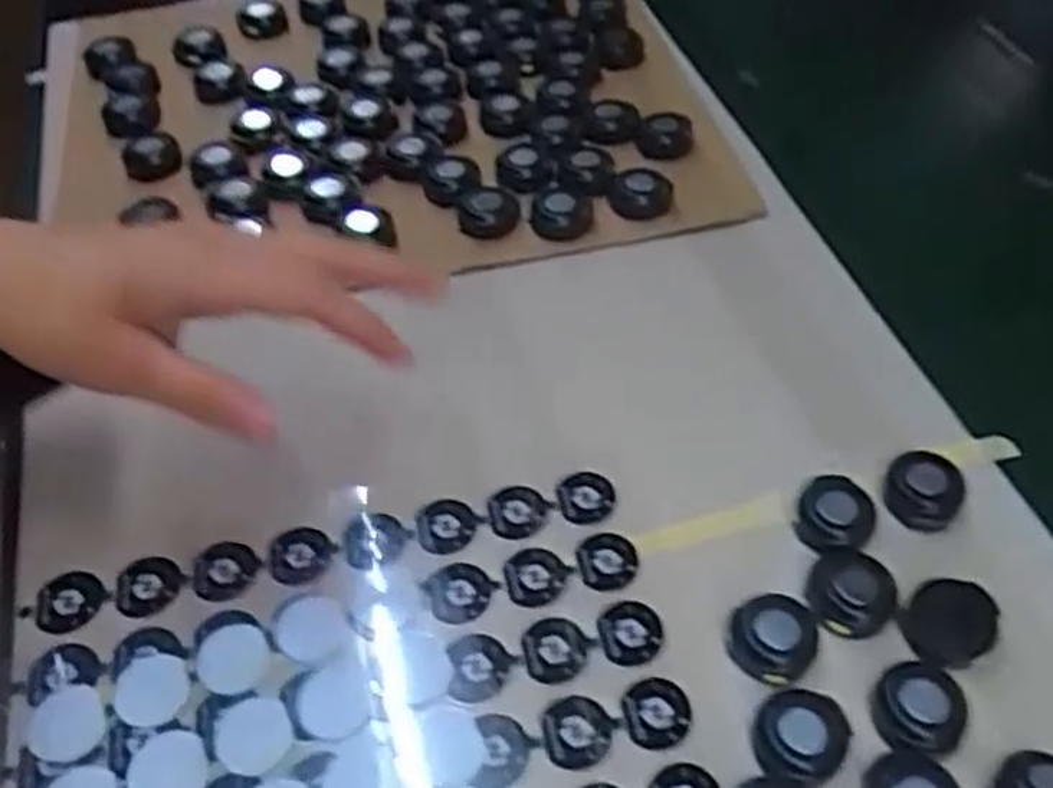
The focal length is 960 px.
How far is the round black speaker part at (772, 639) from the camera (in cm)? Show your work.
Edges: (772, 593), (772, 685)
True span: about 3.1 cm
Span in pixels = 685 - 593 = 92 px
Depth = focal length * true span / span in pixels = 960 * 3.1 / 92 = 32.3 cm
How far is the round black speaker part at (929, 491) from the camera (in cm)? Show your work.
Edges: (883, 491), (965, 491)
True span: about 3.1 cm
Span in pixels = 965 - 883 = 82 px
Depth = focal length * true span / span in pixels = 960 * 3.1 / 82 = 36.3 cm
